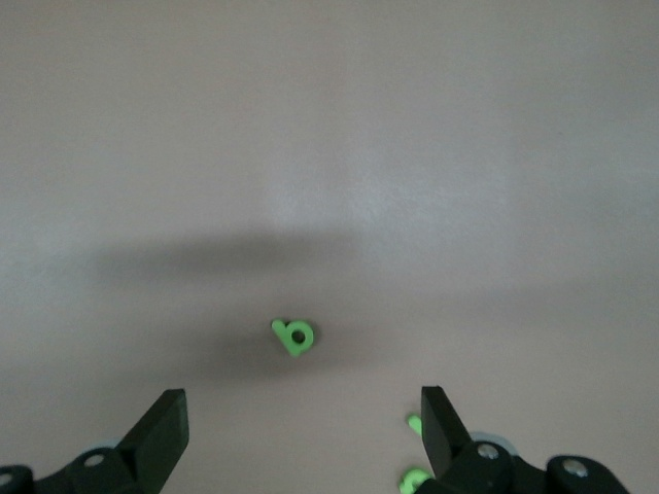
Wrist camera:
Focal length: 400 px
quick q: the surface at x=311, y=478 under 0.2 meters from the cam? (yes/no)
no
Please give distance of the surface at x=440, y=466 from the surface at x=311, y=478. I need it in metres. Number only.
0.191
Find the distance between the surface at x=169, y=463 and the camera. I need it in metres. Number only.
0.131
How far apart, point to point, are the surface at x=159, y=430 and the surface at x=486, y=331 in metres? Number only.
0.214
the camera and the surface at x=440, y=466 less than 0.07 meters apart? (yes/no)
no
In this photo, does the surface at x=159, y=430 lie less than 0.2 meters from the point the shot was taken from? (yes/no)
yes
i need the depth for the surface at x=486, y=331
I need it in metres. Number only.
0.268
